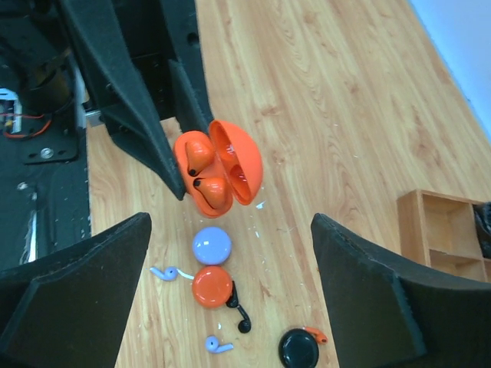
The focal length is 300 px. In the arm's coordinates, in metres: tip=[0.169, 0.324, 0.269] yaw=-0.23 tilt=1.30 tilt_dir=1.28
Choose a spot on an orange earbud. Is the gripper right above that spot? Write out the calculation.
Orange earbud: pixel (200, 152)
Going straight down, the gripper lands at: (197, 278)
Gap right in the picture ≈ -0.018 m
Gap up in the picture ≈ 0.033 m
Picture right, in the arm's axes = (cos(yaw), sin(yaw)) = (cos(-0.23), sin(-0.23)) = (0.974, -0.228)
Picture up, in the arm's axes = (-sin(yaw), cos(yaw)) = (0.228, 0.974)
Move = gap right × picture right + gap up × picture up = -0.018 × (0.974, -0.228) + 0.033 × (0.228, 0.974) = (-0.010, 0.036) m
Goal = tip + move = (0.169, 0.324) + (-0.010, 0.036) = (0.159, 0.360) m
Length of the move = √((-0.010)² + 0.036²) = 0.037 m
Lined up (within 0.02 m)? 0.037 ≥ 0.02, so no
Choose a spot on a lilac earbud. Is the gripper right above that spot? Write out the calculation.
Lilac earbud: pixel (212, 344)
Going straight down, the gripper lands at: (197, 278)
Gap right in the picture ≈ 0.022 m
Gap up in the picture ≈ -0.073 m
Picture right, in the arm's axes = (cos(yaw), sin(yaw)) = (cos(-0.23), sin(-0.23)) = (0.974, -0.228)
Picture up, in the arm's axes = (-sin(yaw), cos(yaw)) = (0.228, 0.974)
Move = gap right × picture right + gap up × picture up = 0.022 × (0.974, -0.228) + (-0.073) × (0.228, 0.974) = (0.005, -0.076) m
Goal = tip + move = (0.169, 0.324) + (0.005, -0.076) = (0.174, 0.248) m
Length of the move = √(0.005² + (-0.076)²) = 0.076 m
Lined up (within 0.02 m)? 0.076 ≥ 0.02, so no
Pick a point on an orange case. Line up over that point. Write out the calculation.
Orange case: pixel (235, 166)
Going straight down, the gripper lands at: (197, 278)
Gap right in the picture ≈ 0.001 m
Gap up in the picture ≈ 0.027 m
Picture right, in the arm's axes = (cos(yaw), sin(yaw)) = (cos(-0.23), sin(-0.23)) = (0.974, -0.228)
Picture up, in the arm's axes = (-sin(yaw), cos(yaw)) = (0.228, 0.974)
Move = gap right × picture right + gap up × picture up = 0.001 × (0.974, -0.228) + 0.027 × (0.228, 0.974) = (0.007, 0.026) m
Goal = tip + move = (0.169, 0.324) + (0.007, 0.026) = (0.176, 0.350) m
Length of the move = √(0.007² + 0.026²) = 0.027 m
Lined up before moving (within 0.02 m)? 0.027 ≥ 0.02, so no
